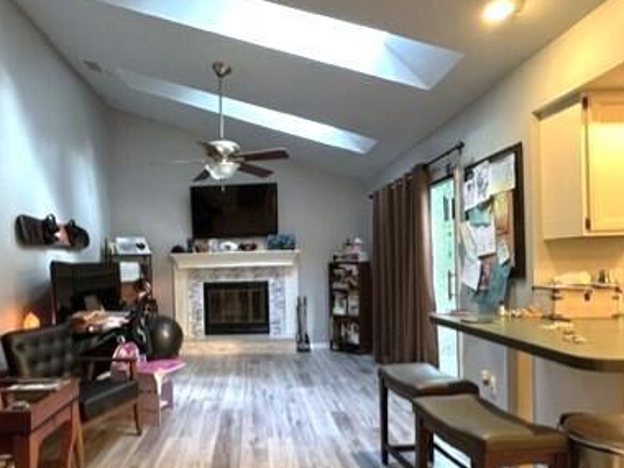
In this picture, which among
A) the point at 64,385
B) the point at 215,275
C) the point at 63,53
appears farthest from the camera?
the point at 215,275

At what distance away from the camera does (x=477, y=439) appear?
175cm

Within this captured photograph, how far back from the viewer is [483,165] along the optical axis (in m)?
3.56

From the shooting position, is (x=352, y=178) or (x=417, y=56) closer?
(x=417, y=56)

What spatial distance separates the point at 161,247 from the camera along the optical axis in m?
6.80

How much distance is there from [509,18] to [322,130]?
3.19 meters

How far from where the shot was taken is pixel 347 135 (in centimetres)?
553

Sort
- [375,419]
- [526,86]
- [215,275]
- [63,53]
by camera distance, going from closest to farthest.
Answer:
[526,86] → [375,419] → [63,53] → [215,275]

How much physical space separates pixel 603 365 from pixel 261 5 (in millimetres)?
3024

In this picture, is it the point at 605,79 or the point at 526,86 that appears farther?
the point at 526,86

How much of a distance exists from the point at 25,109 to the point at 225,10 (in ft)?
6.43

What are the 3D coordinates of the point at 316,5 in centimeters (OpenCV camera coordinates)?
(-1, -120, 269)

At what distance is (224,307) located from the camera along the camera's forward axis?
693 centimetres

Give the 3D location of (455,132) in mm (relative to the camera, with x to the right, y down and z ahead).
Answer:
(1070, -775, 4085)

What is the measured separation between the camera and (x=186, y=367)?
5639mm

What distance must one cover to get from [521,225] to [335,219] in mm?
4177

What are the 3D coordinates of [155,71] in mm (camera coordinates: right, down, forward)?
(-1519, -1543, 4515)

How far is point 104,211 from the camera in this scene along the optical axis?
20.4 ft

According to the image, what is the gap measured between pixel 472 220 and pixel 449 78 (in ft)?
3.44

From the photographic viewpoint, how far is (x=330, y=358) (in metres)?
6.22

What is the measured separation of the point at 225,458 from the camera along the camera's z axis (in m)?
2.88

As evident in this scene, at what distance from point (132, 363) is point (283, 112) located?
292cm

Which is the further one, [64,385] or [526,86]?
[526,86]
